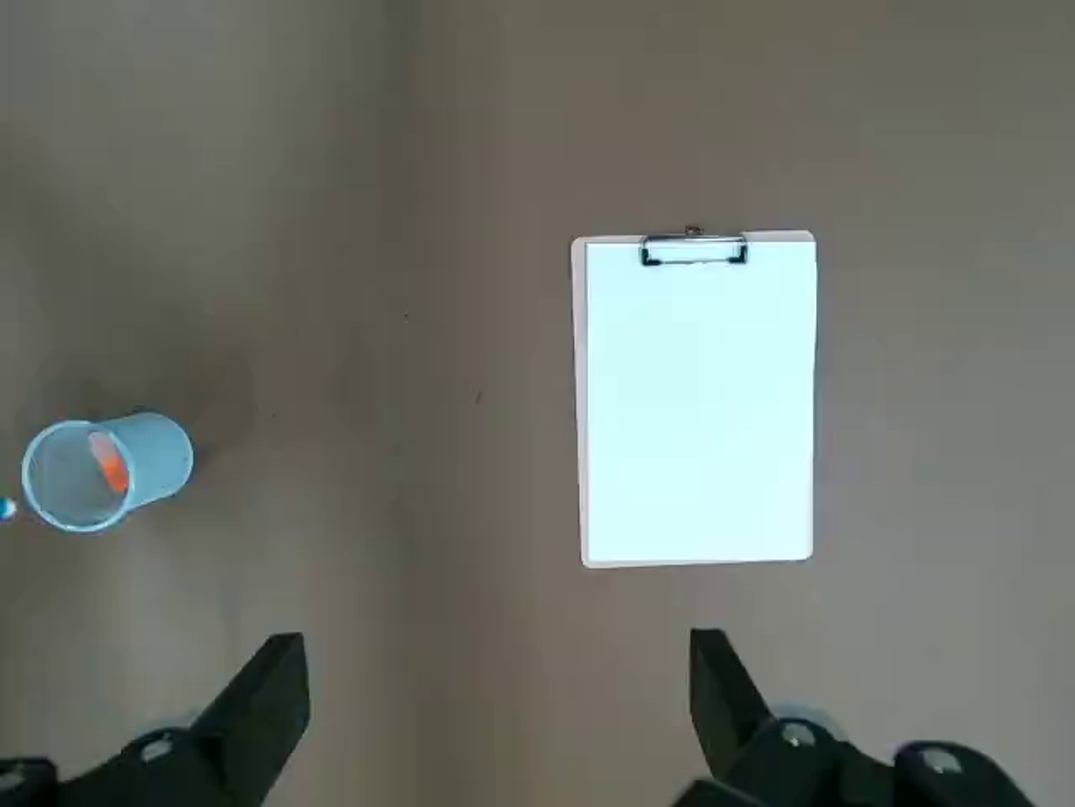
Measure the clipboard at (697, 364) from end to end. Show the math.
Actual size ~ 31.3 cm
Edges: (693, 227), (703, 562)
Apparent size = sqrt((703 - 693)**2 + (562 - 227)**2) = 335 px
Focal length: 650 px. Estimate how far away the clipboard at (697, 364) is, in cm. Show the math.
Depth = focal length * actual size / apparent size = 650 * 31.3 / 335 = 60.7 cm
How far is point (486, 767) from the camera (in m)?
0.639
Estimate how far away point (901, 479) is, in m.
0.614
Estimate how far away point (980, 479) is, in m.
0.614
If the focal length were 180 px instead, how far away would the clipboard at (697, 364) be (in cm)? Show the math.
Depth = focal length * actual size / apparent size = 180 * 31.3 / 335 = 16.8 cm
